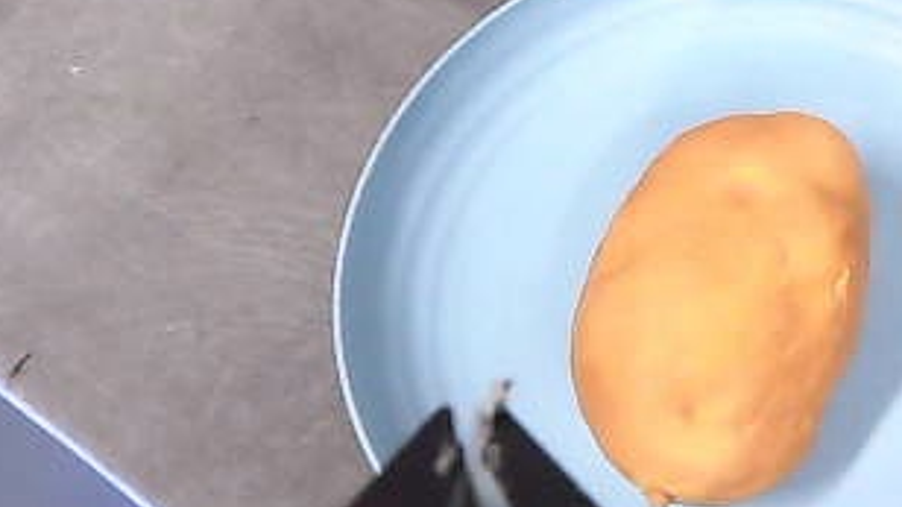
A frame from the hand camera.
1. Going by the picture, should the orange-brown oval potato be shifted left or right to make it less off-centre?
left
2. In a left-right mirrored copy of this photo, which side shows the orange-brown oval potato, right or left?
left
